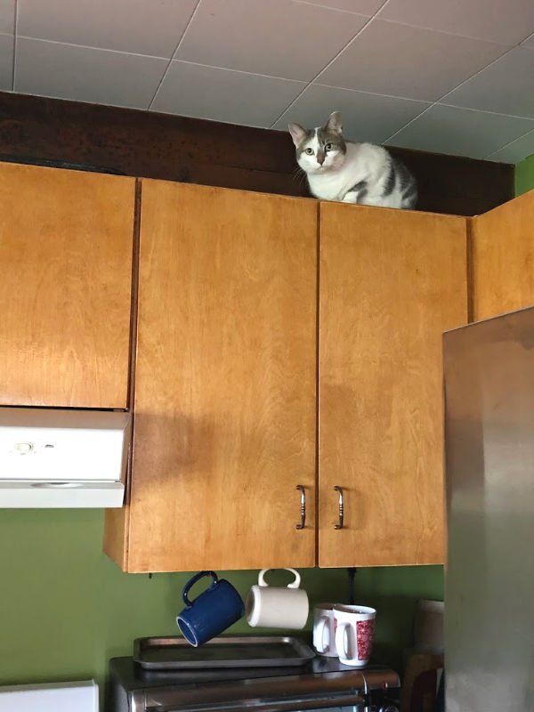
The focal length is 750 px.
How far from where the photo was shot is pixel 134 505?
152 cm

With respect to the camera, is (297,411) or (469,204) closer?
(297,411)

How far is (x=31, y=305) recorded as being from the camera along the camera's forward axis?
4.91 ft

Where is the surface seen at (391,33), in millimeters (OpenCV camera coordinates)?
(265, -688, 1607)

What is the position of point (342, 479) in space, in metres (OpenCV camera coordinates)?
(0.16, 0.27, 1.65)

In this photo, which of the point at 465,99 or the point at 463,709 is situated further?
the point at 465,99

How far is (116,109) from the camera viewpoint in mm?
1947

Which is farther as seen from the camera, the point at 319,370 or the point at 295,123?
the point at 295,123

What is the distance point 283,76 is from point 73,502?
3.58 feet

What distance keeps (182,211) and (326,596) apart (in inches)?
41.4

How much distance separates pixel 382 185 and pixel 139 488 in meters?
0.93

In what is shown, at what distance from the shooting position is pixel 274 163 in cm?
205

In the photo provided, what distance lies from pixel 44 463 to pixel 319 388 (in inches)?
24.2

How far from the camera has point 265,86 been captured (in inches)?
72.5

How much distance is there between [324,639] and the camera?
5.71ft

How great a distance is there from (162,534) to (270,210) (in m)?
0.73

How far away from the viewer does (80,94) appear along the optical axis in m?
1.89

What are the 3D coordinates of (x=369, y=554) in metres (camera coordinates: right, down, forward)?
(0.22, 0.43, 1.65)

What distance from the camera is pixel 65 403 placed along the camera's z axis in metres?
1.50

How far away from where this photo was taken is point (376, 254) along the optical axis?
1.74m

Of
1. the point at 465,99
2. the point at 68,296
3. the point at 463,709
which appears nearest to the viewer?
the point at 463,709

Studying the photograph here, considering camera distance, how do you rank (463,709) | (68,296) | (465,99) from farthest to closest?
(465,99) > (68,296) > (463,709)

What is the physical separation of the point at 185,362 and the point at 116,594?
2.09ft
